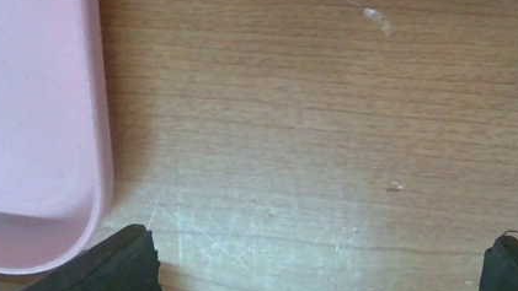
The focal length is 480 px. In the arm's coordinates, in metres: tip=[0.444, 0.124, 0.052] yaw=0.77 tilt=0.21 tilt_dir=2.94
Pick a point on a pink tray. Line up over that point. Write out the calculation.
Pink tray: at (17, 174)
Going straight down, the gripper lands at: (341, 173)
Gap right in the image ≈ -0.097 m
Gap up in the image ≈ -0.006 m
Image right, in the arm's axes = (cos(yaw), sin(yaw)) = (cos(0.77), sin(0.77)) = (0.718, 0.696)
Image up, in the arm's axes = (-sin(yaw), cos(yaw)) = (-0.696, 0.718)
Move = gap right × image right + gap up × image up = -0.097 × (0.718, 0.696) + (-0.006) × (-0.696, 0.718) = (-0.065, -0.072) m
Goal = tip + move = (0.444, 0.124) + (-0.065, -0.072) = (0.379, 0.052) m
Distance to move = √((-0.065)² + (-0.072)²) = 0.097 m
Already lined up (within 0.02 m)? 0.097 ≥ 0.02, so no
